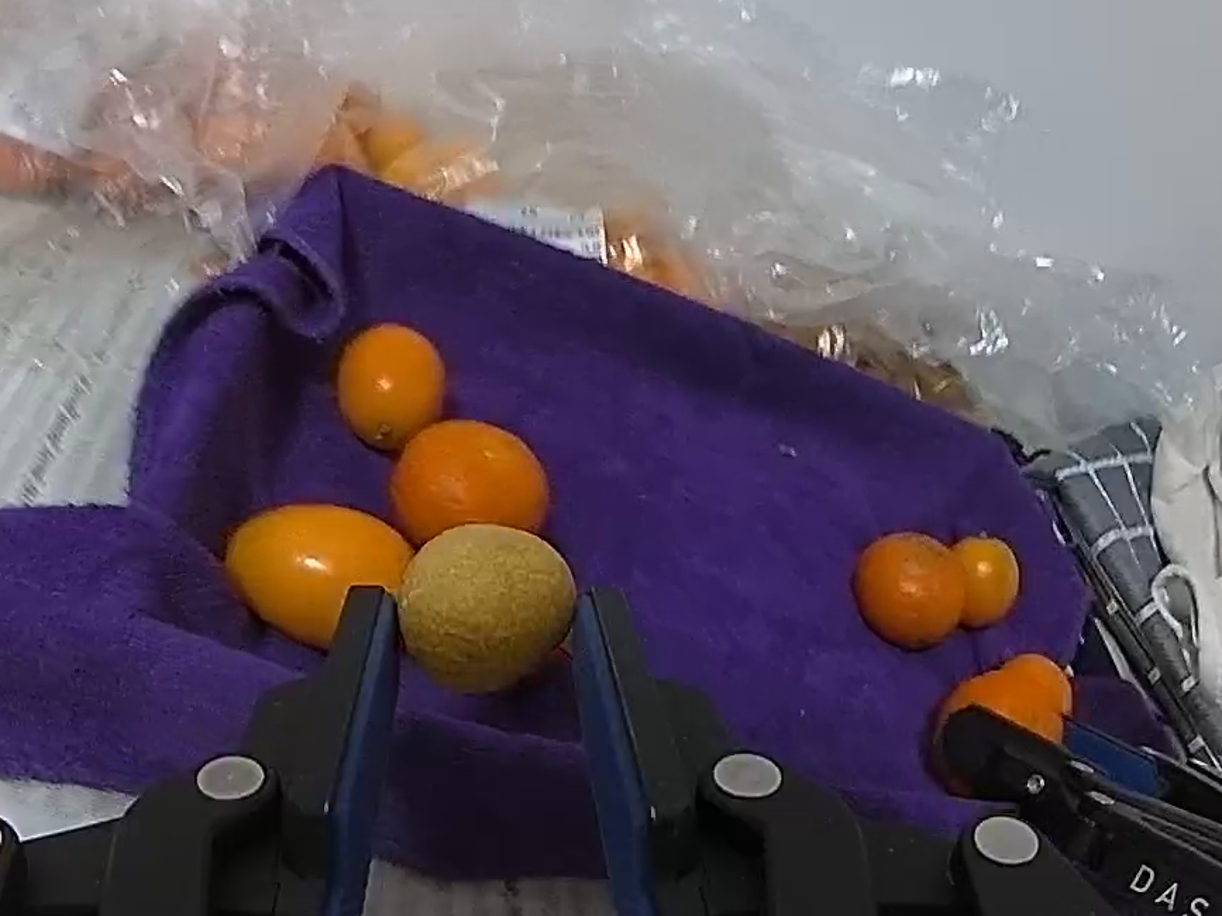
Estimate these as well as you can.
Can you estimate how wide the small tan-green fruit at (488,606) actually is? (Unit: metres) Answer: 0.025 metres
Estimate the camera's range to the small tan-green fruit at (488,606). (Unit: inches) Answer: 4.5 inches
